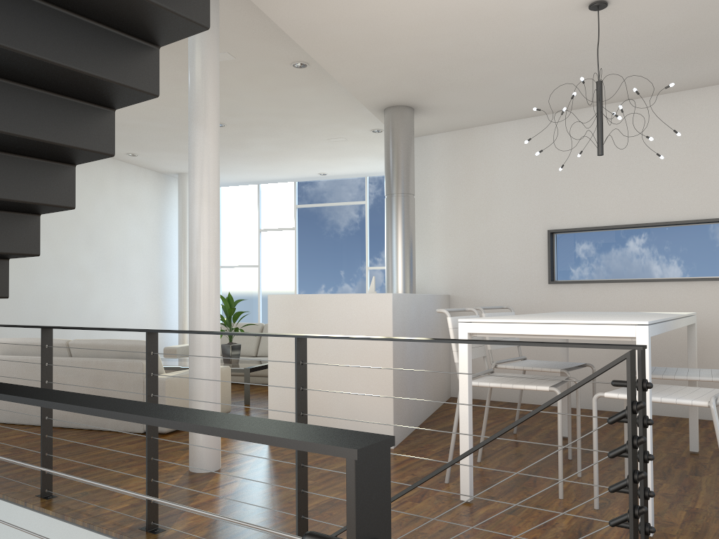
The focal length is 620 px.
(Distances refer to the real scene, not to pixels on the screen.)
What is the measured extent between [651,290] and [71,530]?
376cm

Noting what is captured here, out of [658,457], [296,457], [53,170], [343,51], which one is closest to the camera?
[296,457]

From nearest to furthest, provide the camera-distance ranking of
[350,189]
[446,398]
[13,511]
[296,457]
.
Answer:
[296,457], [13,511], [446,398], [350,189]

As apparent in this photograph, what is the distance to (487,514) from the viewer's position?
7.65ft

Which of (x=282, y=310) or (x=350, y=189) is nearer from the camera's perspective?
(x=282, y=310)

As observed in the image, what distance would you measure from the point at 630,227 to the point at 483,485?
8.33ft

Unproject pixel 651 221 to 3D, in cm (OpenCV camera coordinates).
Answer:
(202, -44, 429)

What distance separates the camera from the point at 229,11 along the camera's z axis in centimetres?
343

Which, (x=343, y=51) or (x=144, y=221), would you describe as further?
(x=144, y=221)

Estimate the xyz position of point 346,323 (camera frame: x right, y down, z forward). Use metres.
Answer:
(-0.07, 0.21, 3.47)

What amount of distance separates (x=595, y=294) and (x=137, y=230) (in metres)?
5.20

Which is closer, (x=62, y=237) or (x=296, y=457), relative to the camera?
(x=296, y=457)

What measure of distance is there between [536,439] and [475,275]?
1.76 metres

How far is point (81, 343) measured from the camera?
4028mm

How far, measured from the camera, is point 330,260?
826 cm

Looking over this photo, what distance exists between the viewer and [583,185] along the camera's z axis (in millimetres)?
4558

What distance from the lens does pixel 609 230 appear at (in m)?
4.52

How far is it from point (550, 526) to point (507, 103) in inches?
123

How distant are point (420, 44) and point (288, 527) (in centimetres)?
255

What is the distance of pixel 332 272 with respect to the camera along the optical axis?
8.25 m

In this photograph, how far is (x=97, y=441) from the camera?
3.61m

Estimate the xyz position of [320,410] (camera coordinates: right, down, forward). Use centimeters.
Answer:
(-22, 70, 351)

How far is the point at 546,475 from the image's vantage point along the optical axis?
284 cm
